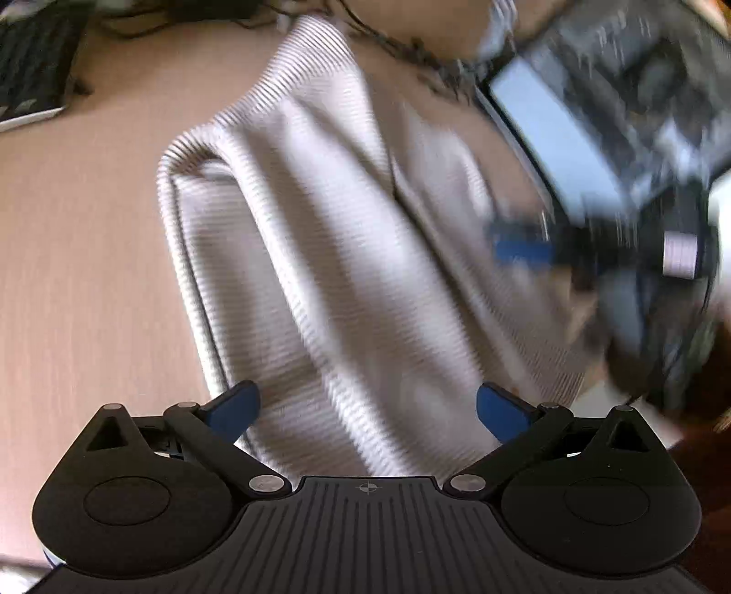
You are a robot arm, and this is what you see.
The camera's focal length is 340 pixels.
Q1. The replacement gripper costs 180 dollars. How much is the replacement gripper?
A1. 180 dollars

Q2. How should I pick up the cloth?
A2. Pinch a raised fold and lift gently.

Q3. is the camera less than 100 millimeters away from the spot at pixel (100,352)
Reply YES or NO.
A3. NO

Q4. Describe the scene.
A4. A pale, ribbed cloth lies folded and rumpled on a light brown tabletop, with a black gripper with blue pads in front of it. Part of a dark keyboard-like object is at the top left, and cables run along the top. The right side is blurry, with dark equipment and a pale blue-grey panel.

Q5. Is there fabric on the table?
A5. Yes, a pale ribbed cloth is lying on it.

